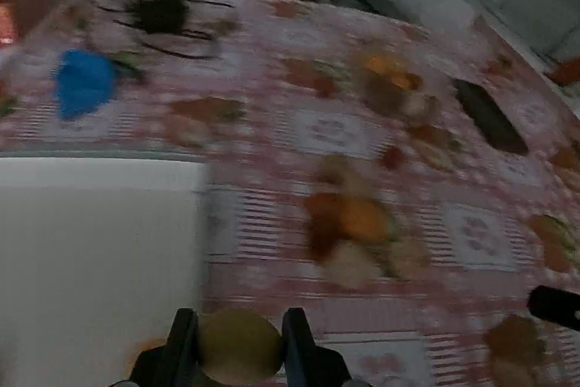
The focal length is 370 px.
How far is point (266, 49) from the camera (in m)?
0.456
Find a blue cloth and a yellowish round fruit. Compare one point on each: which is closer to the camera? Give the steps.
Blue cloth: pixel (85, 76), depth ≈ 36.4 cm
Yellowish round fruit: pixel (239, 347), depth ≈ 10.6 cm
Compare the depths: 10.6 < 36.4
Answer: yellowish round fruit
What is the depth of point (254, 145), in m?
0.326
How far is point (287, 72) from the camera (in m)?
0.418
